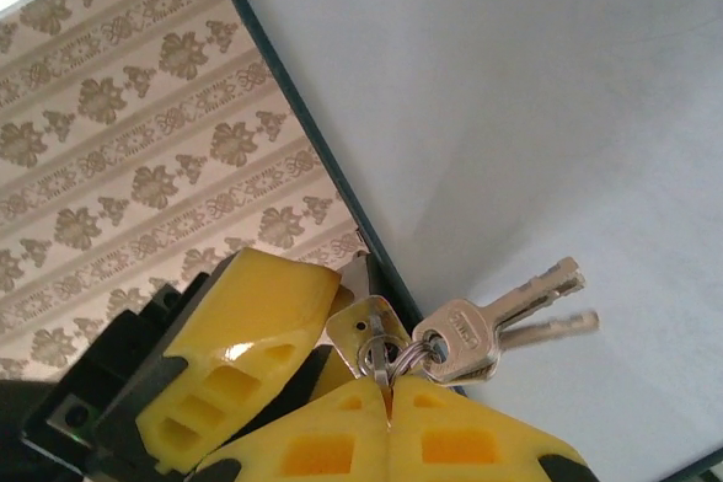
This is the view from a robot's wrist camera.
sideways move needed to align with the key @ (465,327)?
Around 0.018 m to the right.

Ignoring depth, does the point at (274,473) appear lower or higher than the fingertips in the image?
In the image, the point at (274,473) appears lower than the fingertips.

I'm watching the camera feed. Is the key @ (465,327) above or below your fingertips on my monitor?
In the image, the key @ (465,327) is above the fingertips.

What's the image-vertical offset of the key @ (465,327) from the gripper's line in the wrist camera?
Around 0.003 m up, I think.

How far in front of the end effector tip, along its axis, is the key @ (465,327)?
The key @ (465,327): 0.018 m.

